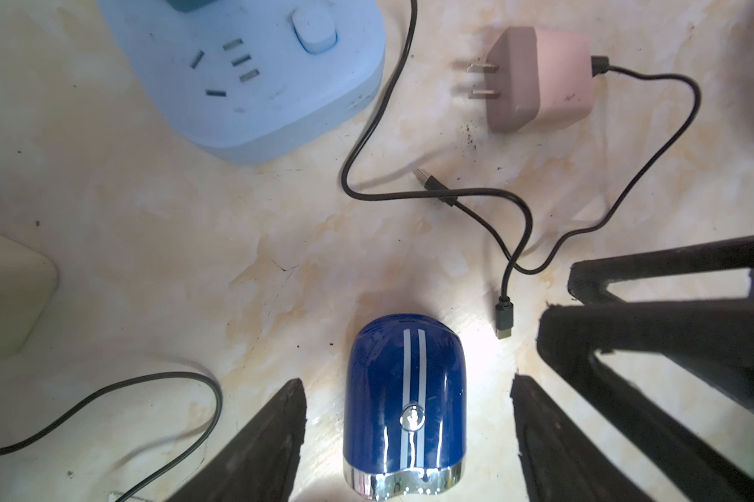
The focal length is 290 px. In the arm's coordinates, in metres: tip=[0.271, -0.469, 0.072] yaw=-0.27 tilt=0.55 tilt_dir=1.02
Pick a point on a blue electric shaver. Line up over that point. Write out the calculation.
Blue electric shaver: at (406, 407)
Where the gripper would land: (393, 368)
Offset right in the picture ≈ 0.005 m
Offset up in the picture ≈ -0.015 m
Picture right, in the arm's axes = (cos(yaw), sin(yaw)) = (cos(-0.27), sin(-0.27)) = (0.964, -0.267)
Picture up, in the arm's axes = (-sin(yaw), cos(yaw)) = (0.267, 0.964)
Move = offset right * picture right + offset up * picture up = 0.005 * (0.964, -0.267) + (-0.015) * (0.267, 0.964) = (0.001, -0.016) m
New position = tip + move = (0.271, -0.469) + (0.001, -0.016) = (0.272, -0.485) m
Length of the move = sqrt(0.001^2 + (-0.016)^2) = 0.016 m
Lined up already (within 0.02 m)? 0.016 < 0.02, so yes
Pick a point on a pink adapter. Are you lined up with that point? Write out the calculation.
Pink adapter: at (541, 78)
Where the gripper would land: (393, 368)
Offset right in the picture ≈ 0.071 m
Offset up in the picture ≈ 0.125 m
Picture right, in the arm's axes = (cos(yaw), sin(yaw)) = (cos(-0.27), sin(-0.27)) = (0.964, -0.267)
Picture up, in the arm's axes = (-sin(yaw), cos(yaw)) = (0.267, 0.964)
Move = offset right * picture right + offset up * picture up = 0.071 * (0.964, -0.267) + 0.125 * (0.267, 0.964) = (0.102, 0.102) m
New position = tip + move = (0.271, -0.469) + (0.102, 0.102) = (0.373, -0.367) m
Length of the move = sqrt(0.102^2 + 0.102^2) = 0.144 m
Lined up (within 0.02 m)? 0.144 >= 0.02, so no
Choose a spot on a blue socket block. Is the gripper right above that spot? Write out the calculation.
Blue socket block: at (241, 67)
Where the gripper would land: (393, 368)
Offset right in the picture ≈ -0.062 m
Offset up in the picture ≈ 0.115 m
Picture right, in the arm's axes = (cos(yaw), sin(yaw)) = (cos(-0.27), sin(-0.27)) = (0.964, -0.267)
Picture up, in the arm's axes = (-sin(yaw), cos(yaw)) = (0.267, 0.964)
Move = offset right * picture right + offset up * picture up = -0.062 * (0.964, -0.267) + 0.115 * (0.267, 0.964) = (-0.029, 0.127) m
New position = tip + move = (0.271, -0.469) + (-0.029, 0.127) = (0.242, -0.342) m
Length of the move = sqrt((-0.029)^2 + 0.127^2) = 0.130 m
Lined up (within 0.02 m)? 0.130 >= 0.02, so no
